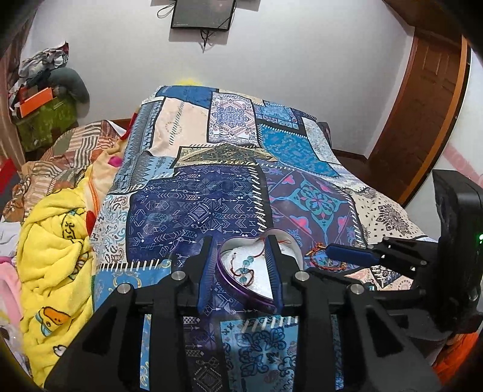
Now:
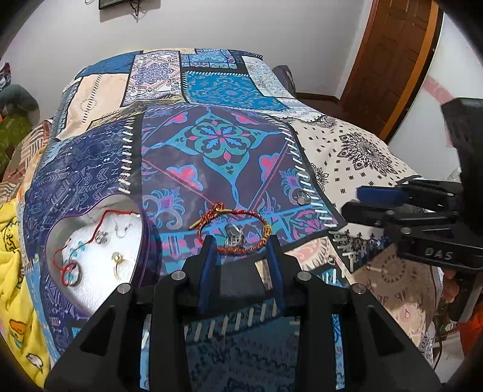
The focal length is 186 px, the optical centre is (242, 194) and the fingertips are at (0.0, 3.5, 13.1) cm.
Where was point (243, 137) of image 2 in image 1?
[329, 203]
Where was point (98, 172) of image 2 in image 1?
[234, 205]
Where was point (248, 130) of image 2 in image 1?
[330, 197]
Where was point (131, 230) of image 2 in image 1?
[284, 252]
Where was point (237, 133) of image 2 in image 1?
[325, 199]
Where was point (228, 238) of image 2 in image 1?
[325, 263]
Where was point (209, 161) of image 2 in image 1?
[314, 216]
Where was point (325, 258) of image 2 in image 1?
[368, 279]
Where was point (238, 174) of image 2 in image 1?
[328, 226]
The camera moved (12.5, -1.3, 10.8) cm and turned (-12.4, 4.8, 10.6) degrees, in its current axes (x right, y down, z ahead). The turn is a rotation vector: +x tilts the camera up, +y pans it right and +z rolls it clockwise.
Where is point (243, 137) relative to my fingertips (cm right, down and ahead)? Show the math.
Same point in image 1: (329, 203)
Lens distortion: too large to triangulate
Depth ≈ 21.1 cm
Right of the camera ≈ 0.1 cm
Down from the camera ≈ -6.7 cm
Offset = (right, down, depth) - fingertips = (0.1, -6.7, 21.1) - (0.0, 3.5, 13.1) = (0.1, -10.2, 8.0) cm
Between the fingers? no
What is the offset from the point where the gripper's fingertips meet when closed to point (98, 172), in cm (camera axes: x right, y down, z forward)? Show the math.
Same point in image 1: (234, 205)
Lens distortion: too large to triangulate
Depth ≈ 16.0 cm
Right of the camera ≈ -16.1 cm
Down from the camera ≈ -2.5 cm
Offset = (right, down, depth) - fingertips = (-16.1, -2.5, 16.0) - (0.0, 3.5, 13.1) = (-16.1, -6.0, 2.9) cm
Between the fingers? no
